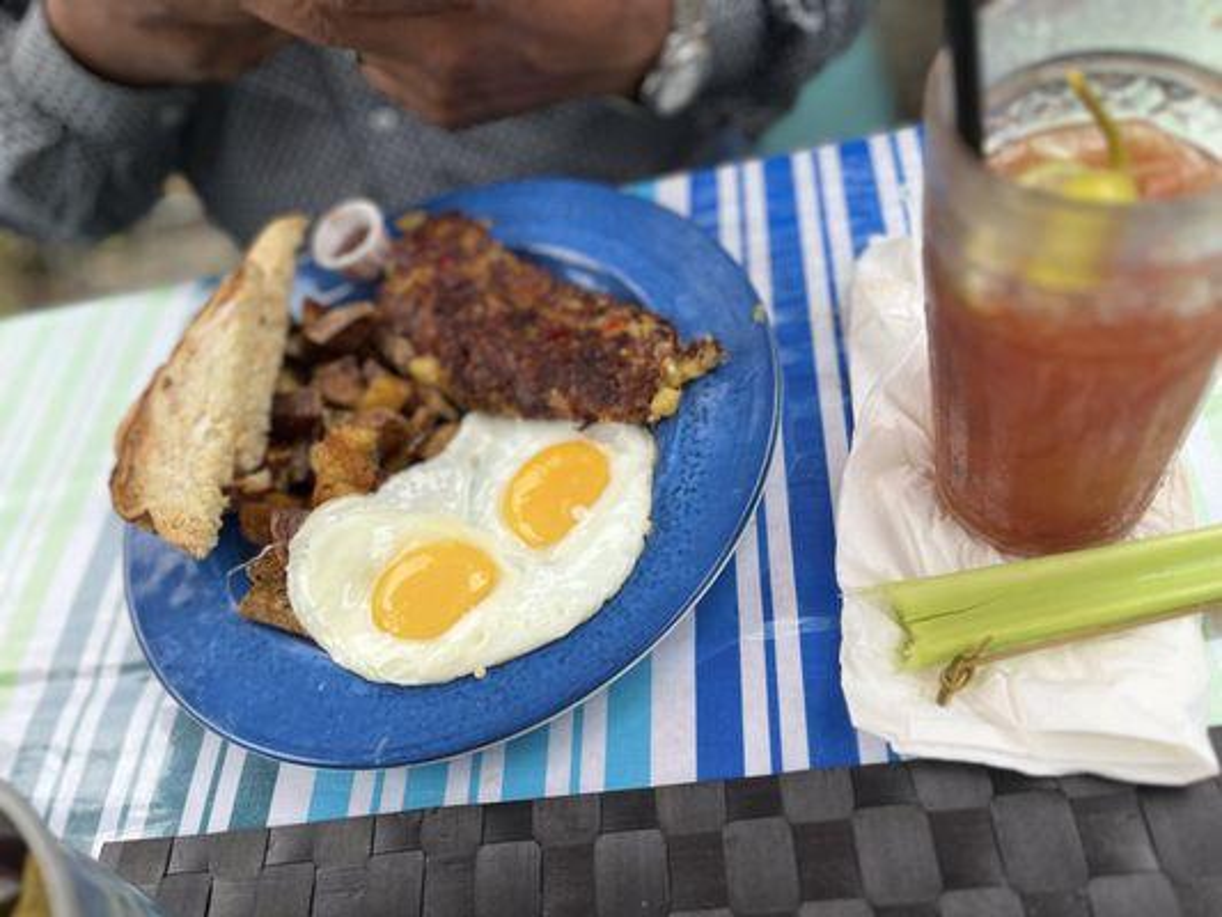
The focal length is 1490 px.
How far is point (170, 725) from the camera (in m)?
0.529
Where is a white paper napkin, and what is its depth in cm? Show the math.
Pixel: (915, 537)
Edges: (851, 294), (1131, 780)
Size in pixels = √((1131 - 851)² + (780 - 294)²) = 561 px
Actual size ≈ 17.1 cm
Distance = focal length × actual size / size in pixels = 1490 × 17.1 / 561 = 45.4 cm
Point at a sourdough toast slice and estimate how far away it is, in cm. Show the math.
Pixel: (209, 402)
Edges: (152, 530), (292, 216)
Size in pixels = √((292 - 152)² + (530 - 216)²) = 344 px
Actual size ≈ 13.7 cm
Distance = focal length × actual size / size in pixels = 1490 × 13.7 / 344 = 59.3 cm
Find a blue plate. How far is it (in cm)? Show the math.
Pixel: (569, 668)
Edges: (235, 741), (757, 301)
Size in pixels = √((757 - 235)² + (741 - 301)²) = 683 px
Actual size ≈ 23.5 cm
Distance = focal length × actual size / size in pixels = 1490 × 23.5 / 683 = 51.3 cm
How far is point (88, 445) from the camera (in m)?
0.646
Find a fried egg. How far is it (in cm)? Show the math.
Pixel: (473, 551)
Edges: (303, 624), (652, 468)
Size in pixels = √((652 - 303)² + (624 - 468)²) = 382 px
Actual size ≈ 13.6 cm
Distance = focal length × actual size / size in pixels = 1490 × 13.6 / 382 = 53.0 cm
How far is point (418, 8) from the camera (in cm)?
57.4
